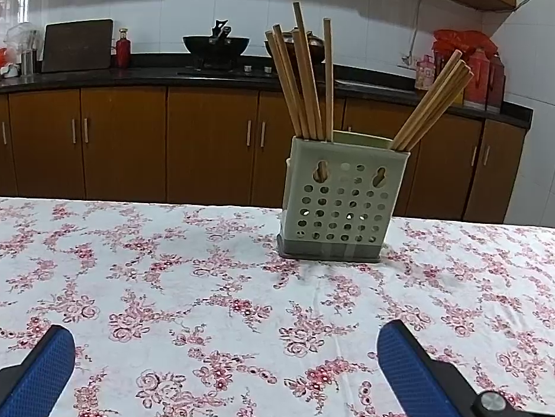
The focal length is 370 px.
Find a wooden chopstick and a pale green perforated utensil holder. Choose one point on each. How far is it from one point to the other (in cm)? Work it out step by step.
Wooden chopstick: pixel (288, 86), depth ≈ 33.4 cm
Pale green perforated utensil holder: pixel (338, 217), depth ≈ 40.7 cm
Difference across the image ≈ 14.3 cm
Depth difference = 40.7 - 33.4 = 7.3 cm
Distance = √(difference across the image² + depth difference²) = √(14.3² + 7.3²) = 16.1 cm
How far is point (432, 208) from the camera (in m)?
1.688
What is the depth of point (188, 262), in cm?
40.6
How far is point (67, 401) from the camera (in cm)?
22.1
